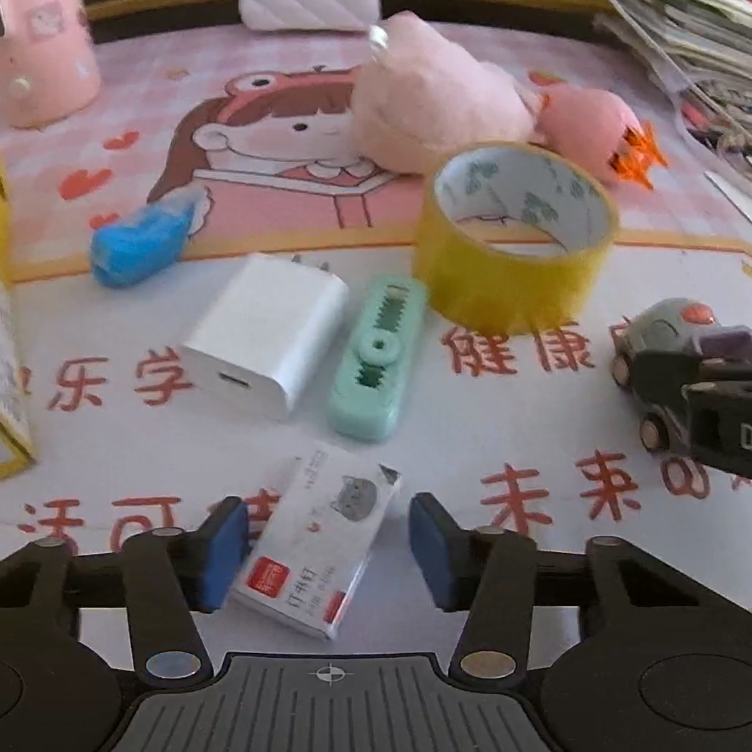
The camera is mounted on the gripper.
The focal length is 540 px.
Prompt: With the origin at the mint-green correction tape and x increasing to the left in the image, is the yellow tape roll's x coordinate positive or negative?
1: positive 2: negative
Response: 2

Prompt: Putting the mint-green correction tape into the spot the yellow tape roll currently occupies means moving it which way in the image, left or right?
1: left 2: right
Response: 2

